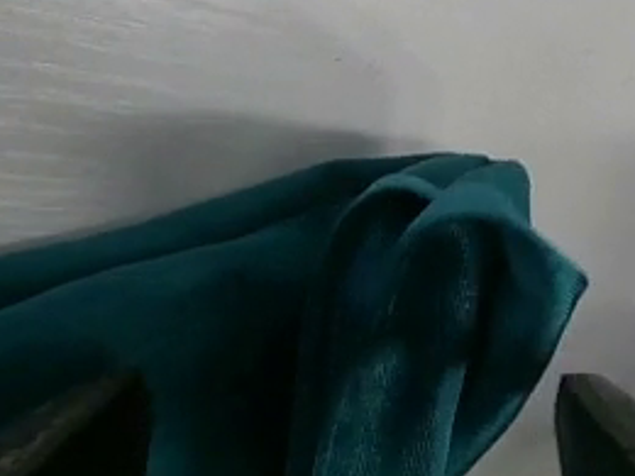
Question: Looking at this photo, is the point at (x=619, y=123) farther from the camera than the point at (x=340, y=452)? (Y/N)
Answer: Y.

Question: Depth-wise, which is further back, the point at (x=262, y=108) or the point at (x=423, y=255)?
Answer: point at (x=262, y=108)

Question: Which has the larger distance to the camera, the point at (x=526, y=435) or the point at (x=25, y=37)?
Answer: point at (x=526, y=435)

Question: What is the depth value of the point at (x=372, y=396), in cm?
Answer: 16.0

